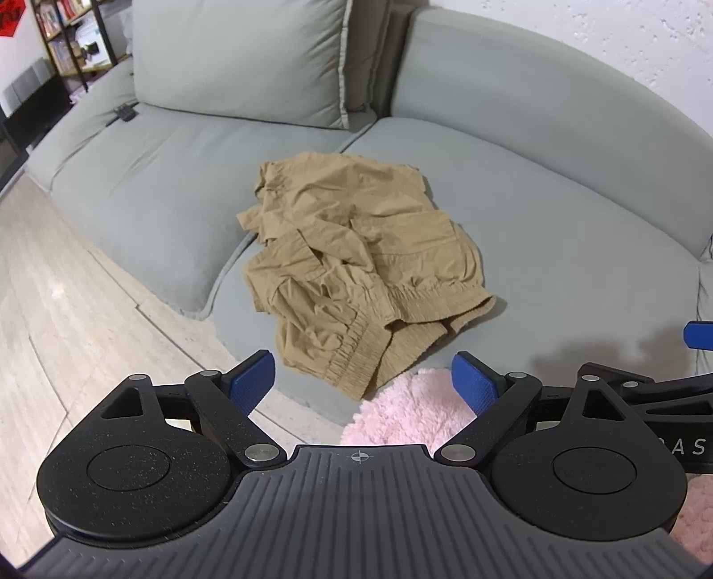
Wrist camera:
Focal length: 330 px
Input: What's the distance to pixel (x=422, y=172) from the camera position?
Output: 60.7 cm
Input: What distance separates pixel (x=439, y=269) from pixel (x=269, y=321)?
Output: 25.5 cm
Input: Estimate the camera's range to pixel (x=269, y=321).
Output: 45.7 cm
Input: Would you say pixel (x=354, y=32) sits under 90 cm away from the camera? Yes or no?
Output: yes
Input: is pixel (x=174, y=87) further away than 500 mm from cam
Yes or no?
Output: yes
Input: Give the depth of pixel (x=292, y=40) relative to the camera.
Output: 54.8 cm
